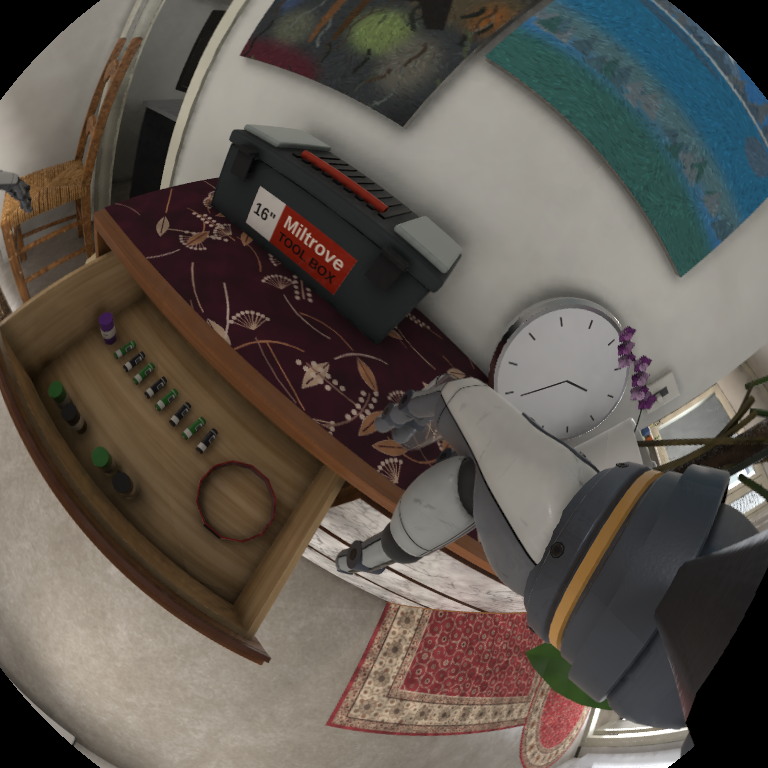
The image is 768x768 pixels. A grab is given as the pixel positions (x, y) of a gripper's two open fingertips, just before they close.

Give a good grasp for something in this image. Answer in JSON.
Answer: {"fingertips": [[194, 455], [219, 429]]}

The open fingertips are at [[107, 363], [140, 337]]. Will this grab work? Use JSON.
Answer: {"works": true}

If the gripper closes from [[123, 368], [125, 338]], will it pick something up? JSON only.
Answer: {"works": false, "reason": "blocked"}

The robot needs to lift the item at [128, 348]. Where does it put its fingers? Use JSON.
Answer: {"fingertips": [[110, 361], [140, 342]]}

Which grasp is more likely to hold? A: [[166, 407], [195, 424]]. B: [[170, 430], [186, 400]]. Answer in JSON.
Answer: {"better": "B", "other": "blocked"}

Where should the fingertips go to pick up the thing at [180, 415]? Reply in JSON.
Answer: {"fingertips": [[165, 423], [195, 408]]}

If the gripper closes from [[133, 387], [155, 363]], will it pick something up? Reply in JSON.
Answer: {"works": true}

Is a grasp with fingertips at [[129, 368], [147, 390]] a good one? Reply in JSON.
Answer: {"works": false, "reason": "blocked"}

